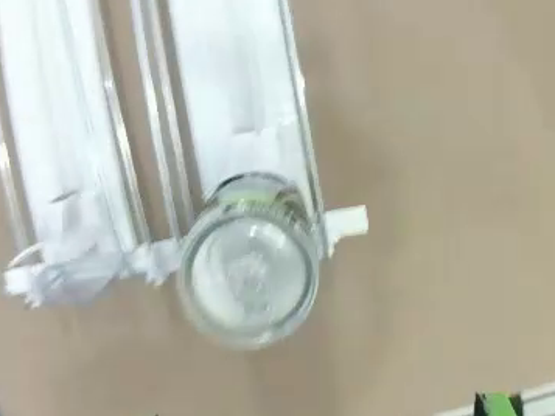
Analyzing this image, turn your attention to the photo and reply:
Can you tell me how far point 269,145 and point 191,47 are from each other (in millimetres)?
78

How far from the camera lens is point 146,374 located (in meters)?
0.381

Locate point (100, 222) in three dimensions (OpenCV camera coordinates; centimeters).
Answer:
(-11.5, 0.8, 35.2)

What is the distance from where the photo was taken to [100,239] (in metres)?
0.354

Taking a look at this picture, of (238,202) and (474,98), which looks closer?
(238,202)

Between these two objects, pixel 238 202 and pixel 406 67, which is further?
pixel 406 67

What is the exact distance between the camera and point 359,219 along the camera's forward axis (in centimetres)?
35.9

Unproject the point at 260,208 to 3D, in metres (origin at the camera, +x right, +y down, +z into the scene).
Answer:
(-0.007, 0.000, 0.213)

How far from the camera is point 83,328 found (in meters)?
0.375

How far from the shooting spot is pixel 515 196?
14.08 inches

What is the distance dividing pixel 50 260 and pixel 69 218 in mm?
34

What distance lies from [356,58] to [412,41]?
3.8cm

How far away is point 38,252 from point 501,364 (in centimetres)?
34.2

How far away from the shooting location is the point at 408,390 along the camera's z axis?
38.5cm

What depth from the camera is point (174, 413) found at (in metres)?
0.387

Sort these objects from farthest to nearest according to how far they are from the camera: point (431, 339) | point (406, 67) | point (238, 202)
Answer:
point (431, 339), point (406, 67), point (238, 202)

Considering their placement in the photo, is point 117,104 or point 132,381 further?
point 132,381

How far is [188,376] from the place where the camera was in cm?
38.2

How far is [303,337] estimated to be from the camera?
37.6 cm

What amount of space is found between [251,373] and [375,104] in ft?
0.660

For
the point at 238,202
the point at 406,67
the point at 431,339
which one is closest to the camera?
the point at 238,202

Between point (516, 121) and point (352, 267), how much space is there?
0.486ft

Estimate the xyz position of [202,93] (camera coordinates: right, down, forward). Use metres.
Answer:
(-0.046, -0.071, 0.341)
